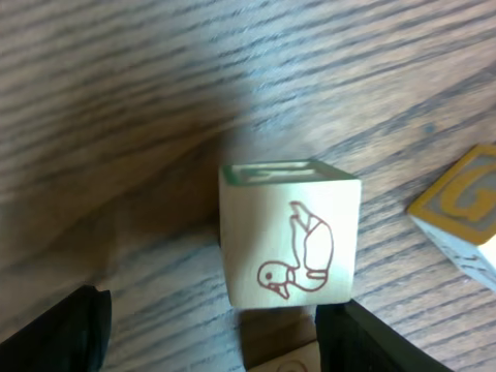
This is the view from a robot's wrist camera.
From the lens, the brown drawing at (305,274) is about eight centimetres away.
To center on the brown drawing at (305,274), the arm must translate right.
